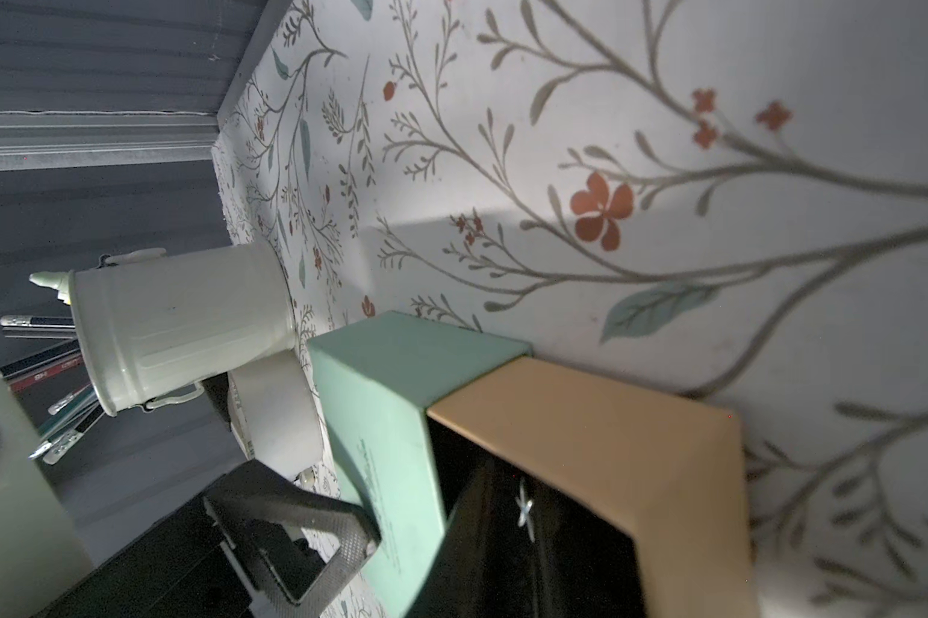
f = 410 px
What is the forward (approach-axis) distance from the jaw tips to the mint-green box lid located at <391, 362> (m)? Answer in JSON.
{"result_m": 0.031}
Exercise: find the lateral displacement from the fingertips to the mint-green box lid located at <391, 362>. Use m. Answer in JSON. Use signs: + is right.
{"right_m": -0.038}
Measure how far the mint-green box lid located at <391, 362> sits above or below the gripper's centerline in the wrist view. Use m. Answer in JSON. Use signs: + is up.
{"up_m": 0.008}
